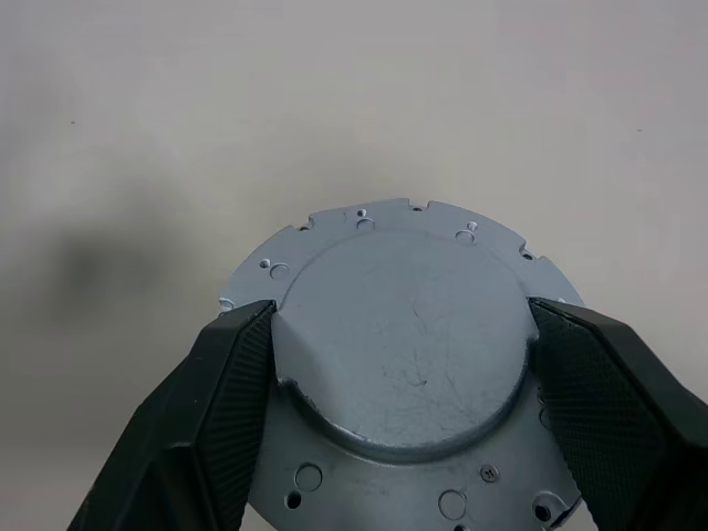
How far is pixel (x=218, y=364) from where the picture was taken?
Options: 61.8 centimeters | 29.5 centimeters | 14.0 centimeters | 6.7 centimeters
6.7 centimeters

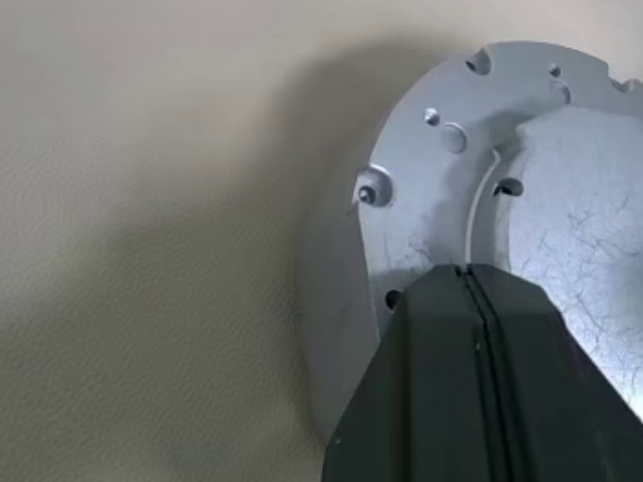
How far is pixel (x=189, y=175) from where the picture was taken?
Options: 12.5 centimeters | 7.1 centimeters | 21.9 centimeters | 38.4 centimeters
12.5 centimeters

